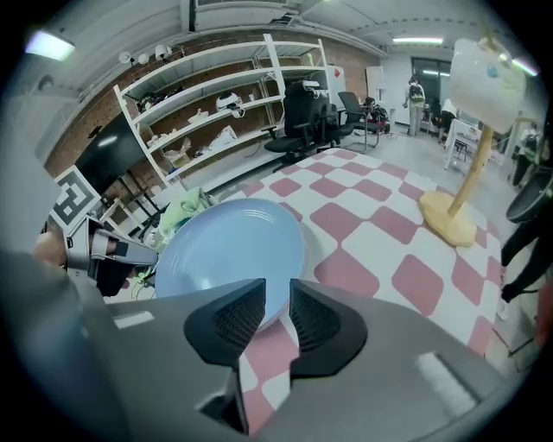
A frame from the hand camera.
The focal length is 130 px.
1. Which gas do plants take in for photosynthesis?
Carbon dioxide
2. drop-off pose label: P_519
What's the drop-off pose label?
P_519
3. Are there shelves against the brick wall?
Yes, white shelves stand against the brick wall.
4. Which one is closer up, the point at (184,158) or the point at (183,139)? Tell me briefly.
The point at (184,158) is in front.
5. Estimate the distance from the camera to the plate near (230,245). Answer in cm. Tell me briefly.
I'd say 23 centimeters.
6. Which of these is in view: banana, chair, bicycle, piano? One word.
Chair
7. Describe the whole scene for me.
A gripper with black fingers is over a table with a pink and white checked cloth, where a blue plate and a wooden stand sit. Another gripper is at the left edge. Behind the table is a workspace with white shelving, black office chairs and a few people.
